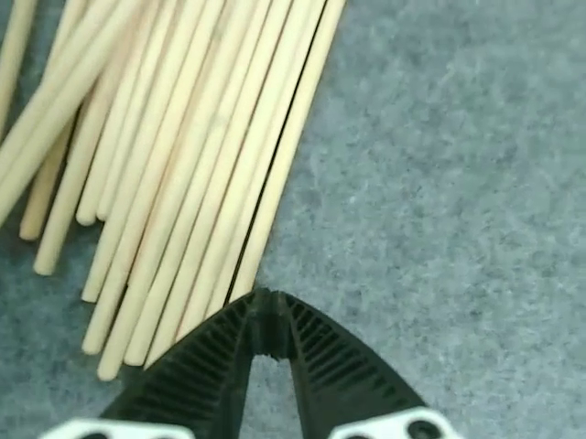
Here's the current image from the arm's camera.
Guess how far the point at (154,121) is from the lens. 5.4 inches.
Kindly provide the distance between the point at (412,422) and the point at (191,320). 3.4 inches.
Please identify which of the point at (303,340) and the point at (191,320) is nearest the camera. The point at (303,340).
